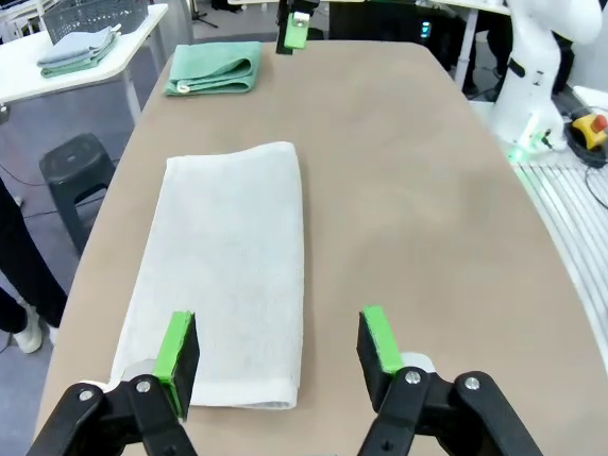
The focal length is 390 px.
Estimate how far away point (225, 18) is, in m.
3.347
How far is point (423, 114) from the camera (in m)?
0.604
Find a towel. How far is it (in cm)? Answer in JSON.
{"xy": [220, 264], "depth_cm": 41.7}
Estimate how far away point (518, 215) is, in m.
0.444
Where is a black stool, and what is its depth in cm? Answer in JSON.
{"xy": [78, 167], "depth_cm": 130.4}
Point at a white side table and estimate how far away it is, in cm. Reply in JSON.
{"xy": [3, 67], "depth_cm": 97.3}
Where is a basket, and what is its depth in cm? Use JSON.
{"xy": [99, 10], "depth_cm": 90.7}
